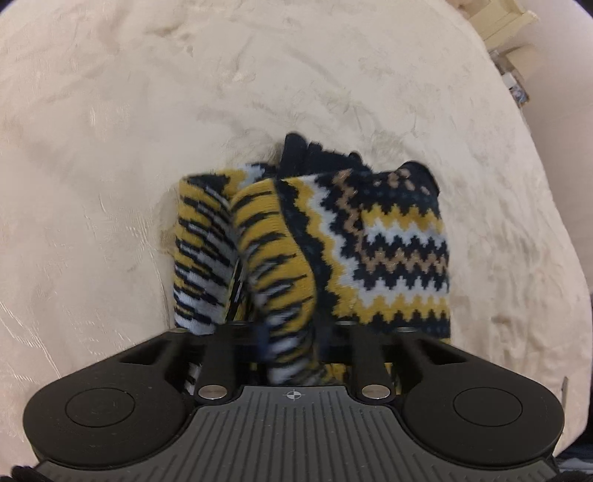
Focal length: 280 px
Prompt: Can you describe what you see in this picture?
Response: A zigzag-patterned knit item in yellow, black, white and brown lies bunched on a cream, slightly wrinkled surface, with a black gripper in front of it.

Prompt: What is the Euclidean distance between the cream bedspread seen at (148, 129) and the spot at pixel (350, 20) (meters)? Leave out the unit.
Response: 0.383

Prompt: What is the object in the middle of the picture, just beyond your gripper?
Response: It is a patterned knit item, possibly a garment, with zigzag bands in yellow, black, white and brown.

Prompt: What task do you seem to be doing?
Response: Handling or folding a knit item

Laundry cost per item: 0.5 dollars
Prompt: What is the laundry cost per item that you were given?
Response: 0.5 dollars

